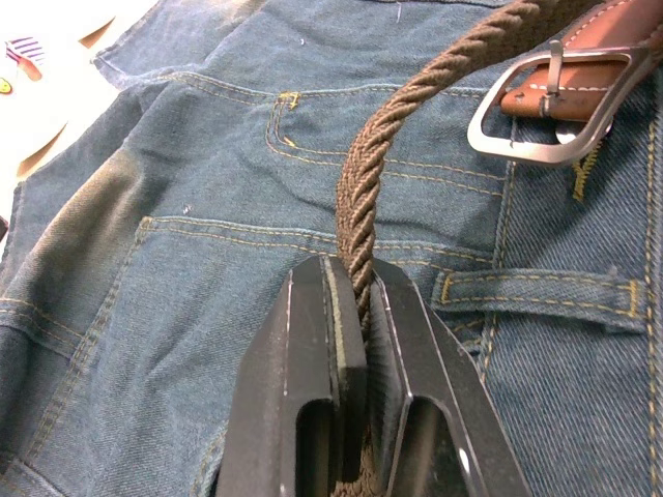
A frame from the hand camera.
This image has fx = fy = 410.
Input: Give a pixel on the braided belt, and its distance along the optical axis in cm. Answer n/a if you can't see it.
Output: (374, 175), 8.4 cm
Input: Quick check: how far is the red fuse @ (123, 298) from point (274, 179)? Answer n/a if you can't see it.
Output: n/a
